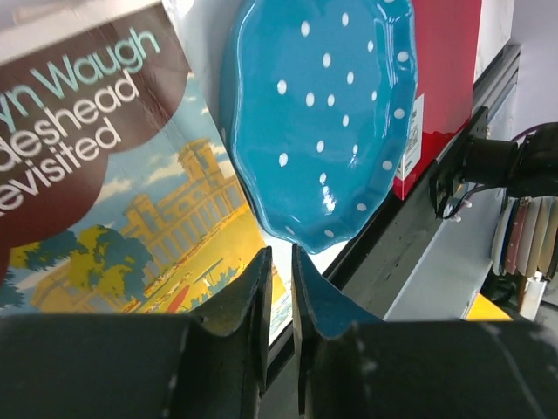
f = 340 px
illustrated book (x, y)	(132, 219)
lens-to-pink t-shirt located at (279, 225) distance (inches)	no pink t-shirt visible
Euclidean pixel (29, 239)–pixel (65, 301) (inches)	1.0
